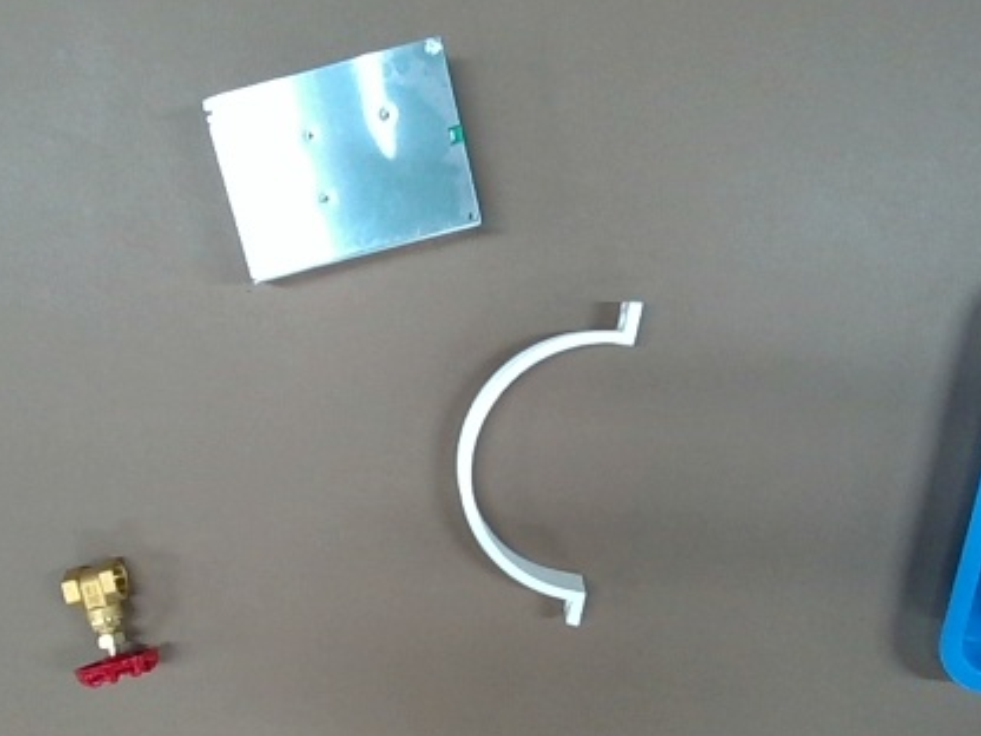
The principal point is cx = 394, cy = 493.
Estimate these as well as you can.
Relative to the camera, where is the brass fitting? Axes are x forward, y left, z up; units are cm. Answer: 56.5, 18.5, -5.9
